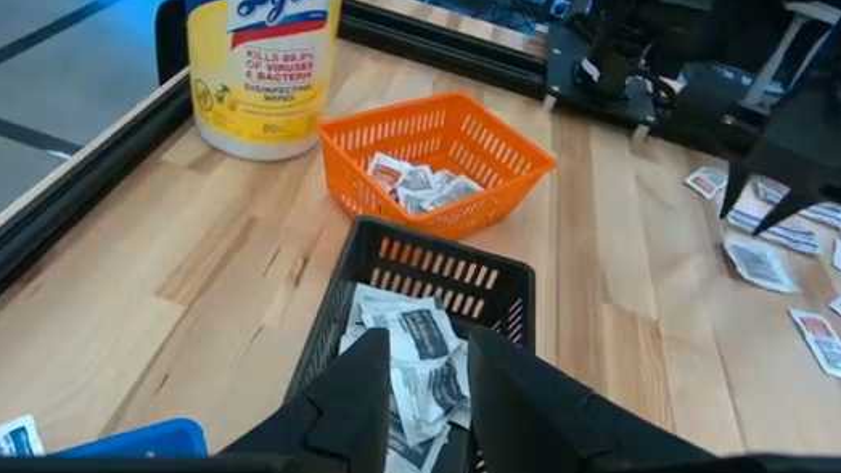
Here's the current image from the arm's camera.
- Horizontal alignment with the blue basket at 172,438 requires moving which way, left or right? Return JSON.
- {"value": "left"}
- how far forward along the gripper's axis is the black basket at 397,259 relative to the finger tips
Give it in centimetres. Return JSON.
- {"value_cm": 21.4}
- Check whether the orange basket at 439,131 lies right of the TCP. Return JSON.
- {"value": true}
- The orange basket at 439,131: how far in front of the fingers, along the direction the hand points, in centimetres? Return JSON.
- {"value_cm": 37.7}
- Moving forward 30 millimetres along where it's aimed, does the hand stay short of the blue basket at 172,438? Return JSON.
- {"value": true}
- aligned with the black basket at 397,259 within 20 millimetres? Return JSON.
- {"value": false}
